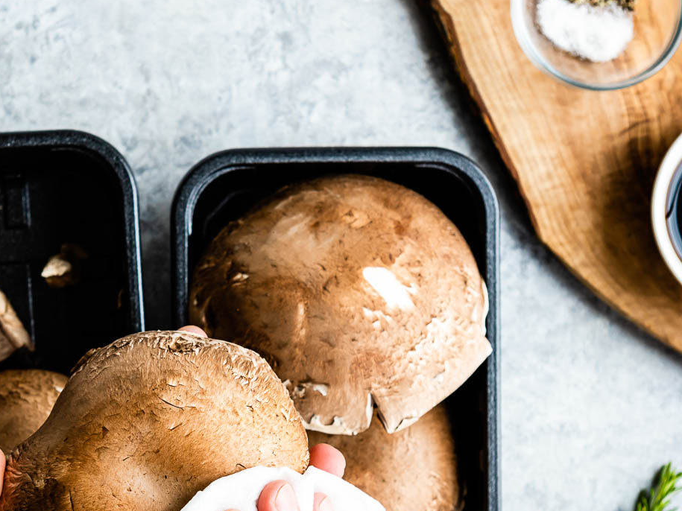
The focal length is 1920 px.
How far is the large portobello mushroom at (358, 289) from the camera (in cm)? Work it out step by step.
Edge pixels: (250, 211), (448, 396)
True size: about 12.0 cm
Size in pixels = sqrt((448 - 250)^2 + (396 - 211)^2) = 271 px
Distance from the camera = focal length * true size / size in pixels = 1920 * 12.0 / 271 = 85.0 cm
